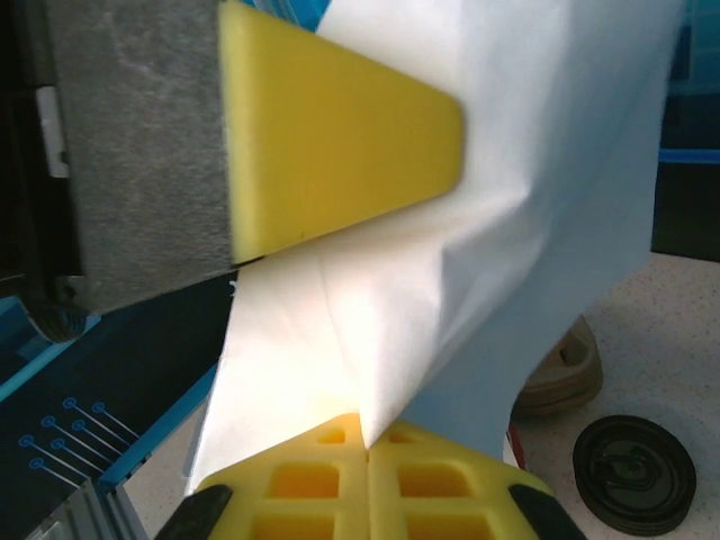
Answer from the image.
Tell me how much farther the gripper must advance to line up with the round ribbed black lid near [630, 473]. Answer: Something like 20.1 centimeters.
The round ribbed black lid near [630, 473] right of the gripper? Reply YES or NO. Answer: YES
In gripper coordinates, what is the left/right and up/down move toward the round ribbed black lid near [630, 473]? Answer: It's 23.5 centimeters right and 25.5 centimeters down in the gripper's frame.
